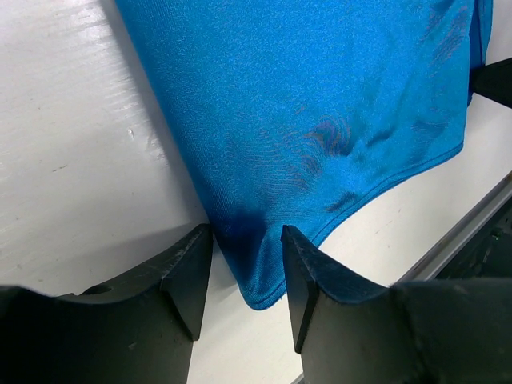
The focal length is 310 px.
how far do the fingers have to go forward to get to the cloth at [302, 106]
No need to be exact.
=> Approximately 5 centimetres
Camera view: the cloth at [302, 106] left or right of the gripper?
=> Right
